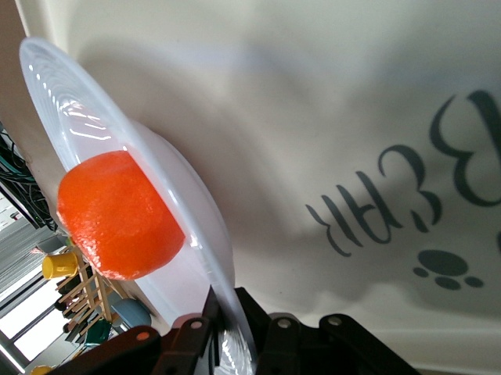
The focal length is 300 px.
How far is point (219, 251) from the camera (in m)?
0.136
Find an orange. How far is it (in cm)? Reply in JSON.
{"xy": [113, 214], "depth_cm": 13.9}
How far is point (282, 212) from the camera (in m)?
0.145
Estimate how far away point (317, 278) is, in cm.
16.1
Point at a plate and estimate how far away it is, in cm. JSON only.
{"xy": [86, 125], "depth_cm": 17.6}
